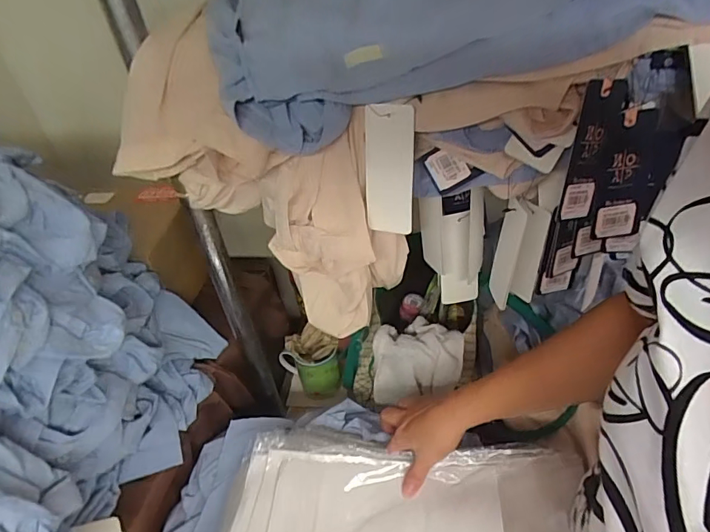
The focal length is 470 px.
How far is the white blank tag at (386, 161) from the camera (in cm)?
44.0
